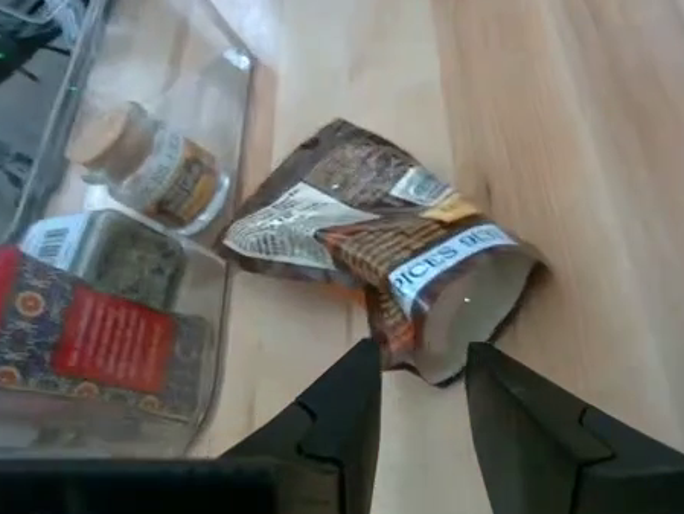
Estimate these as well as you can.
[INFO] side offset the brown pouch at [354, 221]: 1.8 centimetres left
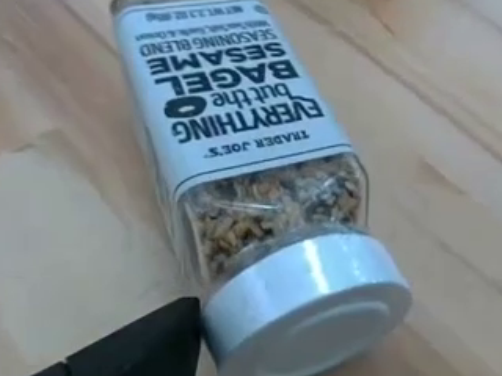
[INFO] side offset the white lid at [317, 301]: 1.0 centimetres left
